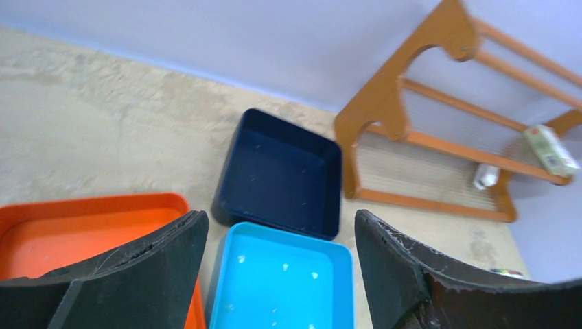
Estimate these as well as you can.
<question>Relative to my fingertips, how far to the side is the orange tray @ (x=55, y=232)?</question>
<answer>26.6 cm left</answer>
<question>Range to the dark blue bin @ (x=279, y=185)?</question>
<answer>49.8 cm</answer>
<question>From the wrist camera, does the dark blue bin show up left or right of the gripper?</question>
<answer>left</answer>
